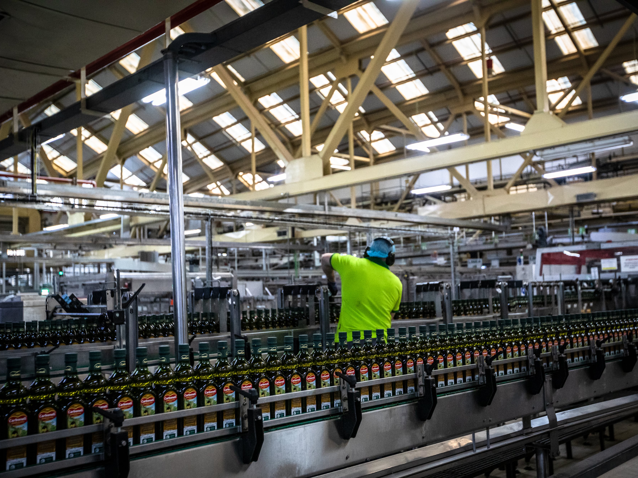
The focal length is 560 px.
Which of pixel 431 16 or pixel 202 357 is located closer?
pixel 202 357

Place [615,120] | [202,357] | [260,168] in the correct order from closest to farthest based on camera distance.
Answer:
[202,357], [615,120], [260,168]

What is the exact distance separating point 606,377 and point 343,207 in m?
4.99

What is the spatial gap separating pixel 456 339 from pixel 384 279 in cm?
91

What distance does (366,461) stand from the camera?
9.31 ft

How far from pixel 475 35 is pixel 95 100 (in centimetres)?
1005

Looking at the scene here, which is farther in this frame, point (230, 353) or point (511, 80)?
point (511, 80)

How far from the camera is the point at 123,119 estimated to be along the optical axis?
868 centimetres

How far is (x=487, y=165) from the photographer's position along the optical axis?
11.5m

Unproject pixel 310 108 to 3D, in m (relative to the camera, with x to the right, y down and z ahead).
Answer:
(-0.23, -3.61, 15.42)

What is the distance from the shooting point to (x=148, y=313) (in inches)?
414

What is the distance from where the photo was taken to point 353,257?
411 centimetres

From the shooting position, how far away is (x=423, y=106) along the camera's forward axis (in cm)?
1462

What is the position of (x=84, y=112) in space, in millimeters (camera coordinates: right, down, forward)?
(-1923, -1040, 4602)

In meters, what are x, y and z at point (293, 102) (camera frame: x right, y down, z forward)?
(-0.69, -3.66, 15.01)

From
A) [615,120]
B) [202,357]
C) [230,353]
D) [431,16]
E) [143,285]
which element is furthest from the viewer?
[431,16]

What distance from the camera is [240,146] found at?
57.8 feet

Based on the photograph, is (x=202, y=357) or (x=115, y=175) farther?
(x=115, y=175)

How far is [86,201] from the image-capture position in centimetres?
670

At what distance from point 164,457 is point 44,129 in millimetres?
4113

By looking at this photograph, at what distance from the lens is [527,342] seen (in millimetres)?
3589

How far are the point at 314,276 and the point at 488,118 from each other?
5.83 metres

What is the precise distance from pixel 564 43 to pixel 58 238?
11.2m
